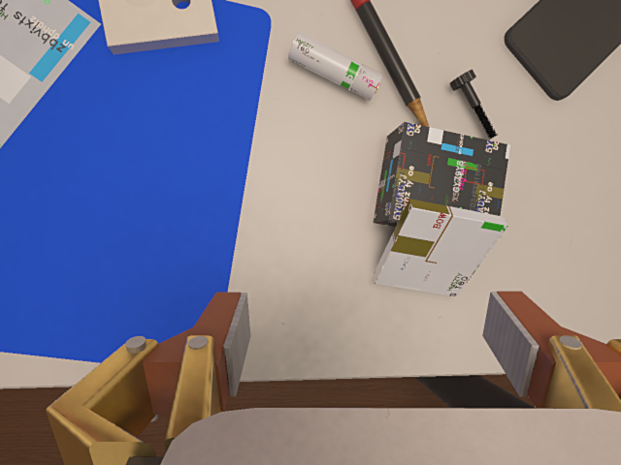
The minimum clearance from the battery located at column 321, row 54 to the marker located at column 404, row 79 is 9 mm.
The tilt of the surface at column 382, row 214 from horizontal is 90°.
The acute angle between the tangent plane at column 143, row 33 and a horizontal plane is 0°.
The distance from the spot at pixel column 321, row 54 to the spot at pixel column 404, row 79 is 67 mm.
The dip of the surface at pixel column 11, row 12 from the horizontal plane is 0°.
